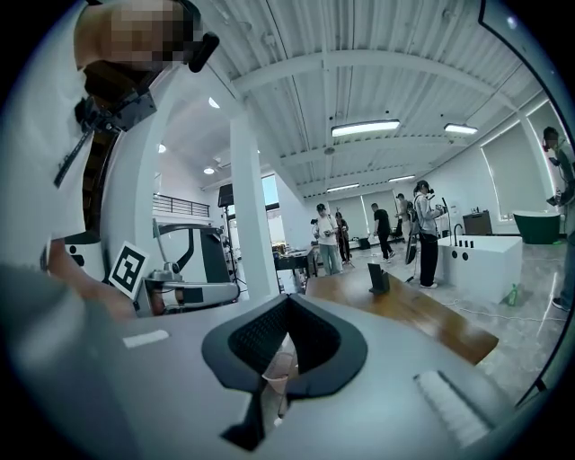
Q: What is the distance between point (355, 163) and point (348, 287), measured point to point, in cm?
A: About 378.6 centimeters.
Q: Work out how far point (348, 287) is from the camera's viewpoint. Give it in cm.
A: About 78.5 centimeters.
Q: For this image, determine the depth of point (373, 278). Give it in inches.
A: About 26.0 inches.
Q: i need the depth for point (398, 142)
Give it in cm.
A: About 219.7 centimeters.
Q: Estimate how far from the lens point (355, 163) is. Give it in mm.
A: About 3441 millimeters.
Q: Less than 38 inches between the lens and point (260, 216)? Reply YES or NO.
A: NO.
